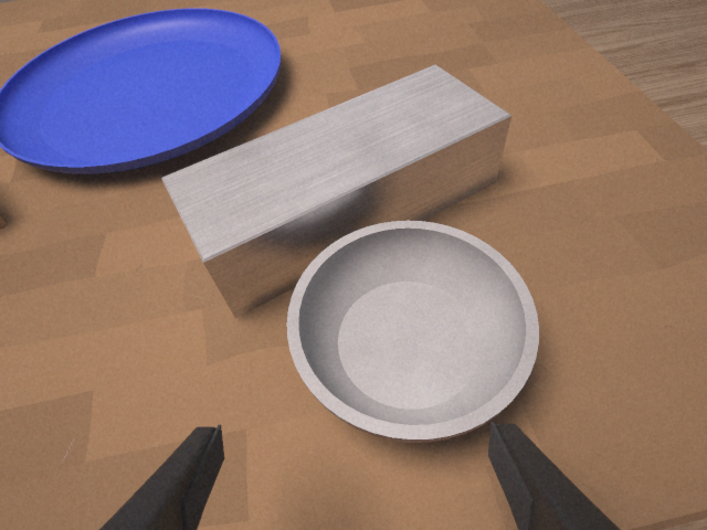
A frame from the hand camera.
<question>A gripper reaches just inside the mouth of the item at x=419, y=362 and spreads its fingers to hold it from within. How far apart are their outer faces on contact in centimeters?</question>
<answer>8 centimeters</answer>
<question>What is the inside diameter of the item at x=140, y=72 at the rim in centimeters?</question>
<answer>19 centimeters</answer>
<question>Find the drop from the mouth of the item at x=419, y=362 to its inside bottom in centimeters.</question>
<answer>2 centimeters</answer>
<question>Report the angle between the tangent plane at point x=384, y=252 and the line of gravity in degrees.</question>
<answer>29 degrees</answer>
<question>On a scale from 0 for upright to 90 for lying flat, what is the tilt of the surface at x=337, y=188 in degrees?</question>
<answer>89 degrees</answer>
